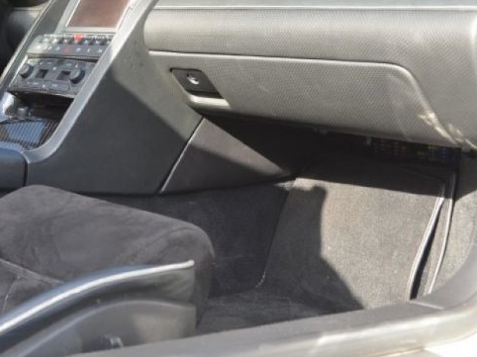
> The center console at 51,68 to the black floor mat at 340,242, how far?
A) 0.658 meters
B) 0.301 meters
A
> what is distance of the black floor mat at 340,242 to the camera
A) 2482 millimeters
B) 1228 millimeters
A
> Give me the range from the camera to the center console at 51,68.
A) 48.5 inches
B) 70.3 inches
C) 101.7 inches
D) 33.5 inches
C
